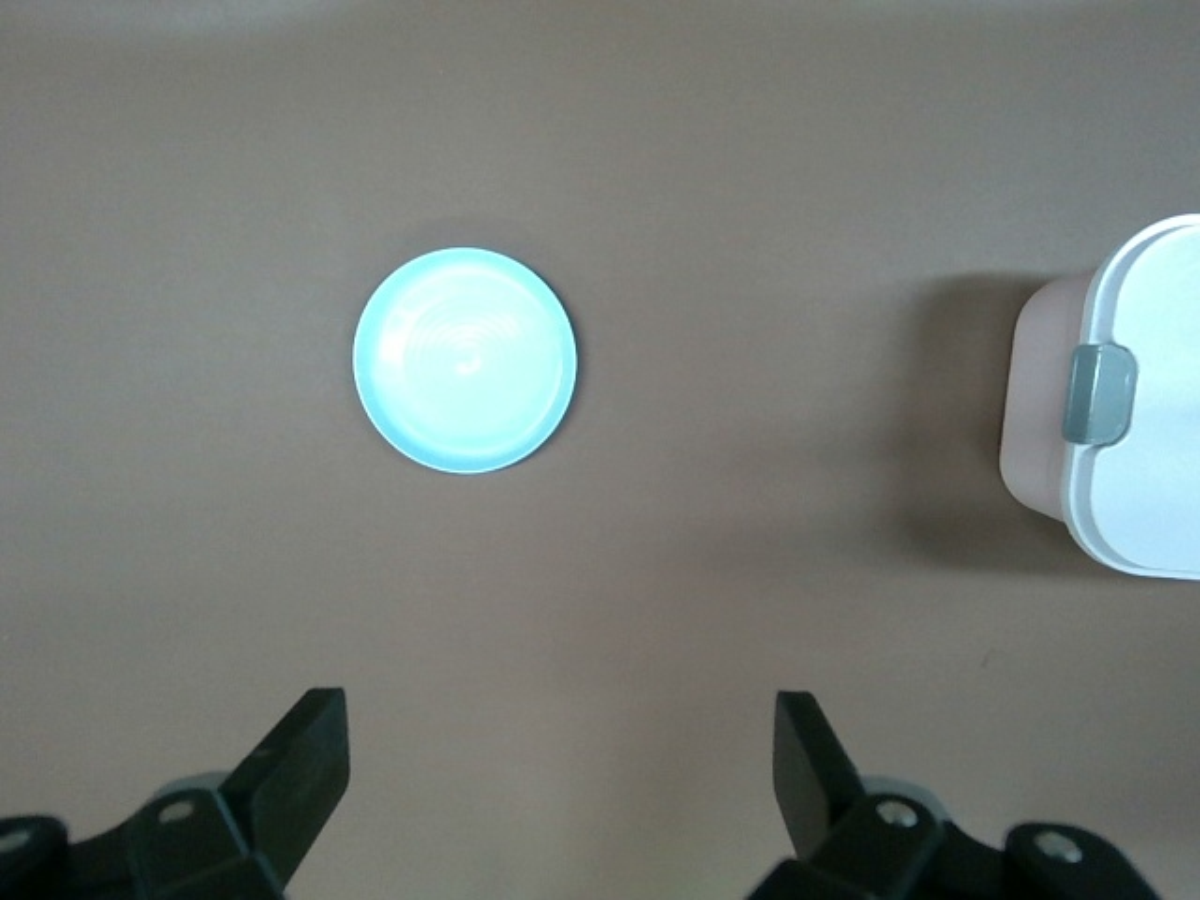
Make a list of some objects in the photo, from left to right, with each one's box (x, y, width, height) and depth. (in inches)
- light blue round lid: [352, 248, 226, 226], 24.1 in
- white plastic food container: [1001, 216, 199, 363], 18.4 in

